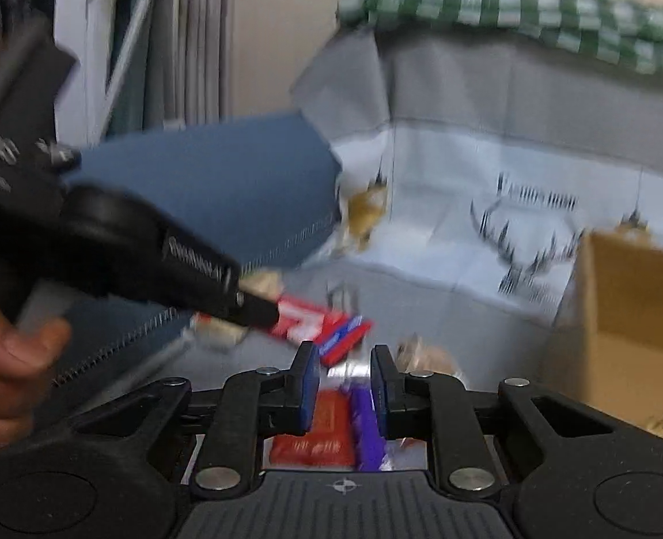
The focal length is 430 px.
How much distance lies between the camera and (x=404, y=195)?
2.130ft

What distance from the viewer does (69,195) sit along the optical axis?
0.14 metres

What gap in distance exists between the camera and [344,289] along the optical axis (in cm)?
48.1

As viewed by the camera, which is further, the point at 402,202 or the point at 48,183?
the point at 402,202

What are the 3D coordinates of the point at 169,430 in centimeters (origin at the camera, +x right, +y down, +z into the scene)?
(-3.1, 3.1, 7.4)

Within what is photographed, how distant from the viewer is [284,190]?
1.620 feet

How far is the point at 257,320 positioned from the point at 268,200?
269 millimetres

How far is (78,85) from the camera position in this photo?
2.825 ft

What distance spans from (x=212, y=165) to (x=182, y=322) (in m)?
0.16

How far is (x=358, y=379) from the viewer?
35.5 centimetres

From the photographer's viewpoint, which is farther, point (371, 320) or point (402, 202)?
point (402, 202)

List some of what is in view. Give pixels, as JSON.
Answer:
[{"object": "purple wrapper", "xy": [366, 425]}]

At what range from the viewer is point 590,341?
200 mm

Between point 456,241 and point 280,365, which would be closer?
point 280,365

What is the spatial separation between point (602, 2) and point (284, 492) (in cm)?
74.6

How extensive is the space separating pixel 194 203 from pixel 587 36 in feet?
1.90

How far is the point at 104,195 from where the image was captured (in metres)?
0.14

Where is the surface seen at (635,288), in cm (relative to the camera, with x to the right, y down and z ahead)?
(29.2, 2.1, 34.0)
